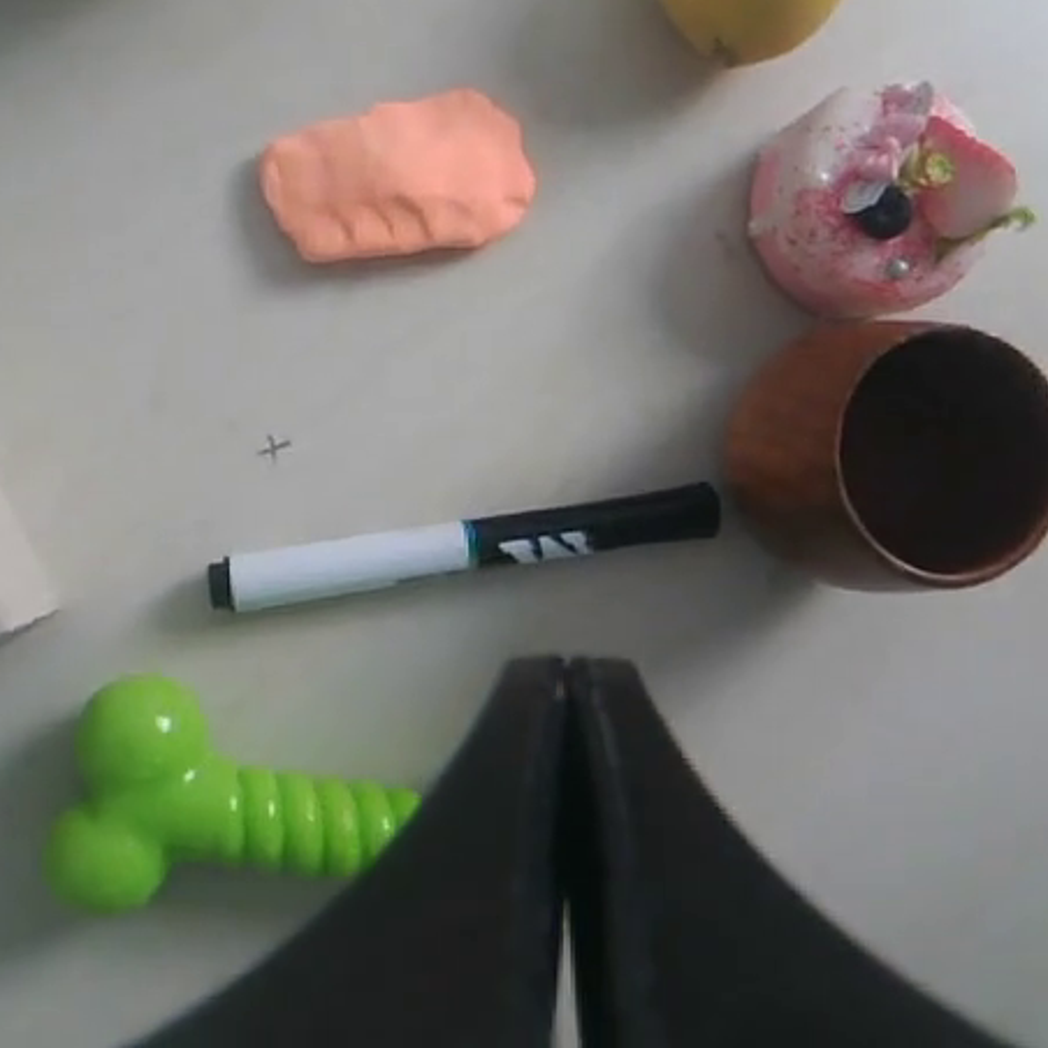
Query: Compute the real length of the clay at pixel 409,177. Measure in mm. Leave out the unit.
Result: 74
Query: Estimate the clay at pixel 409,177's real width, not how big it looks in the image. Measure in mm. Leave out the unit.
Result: 43
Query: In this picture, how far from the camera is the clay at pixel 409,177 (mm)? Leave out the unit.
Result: 318
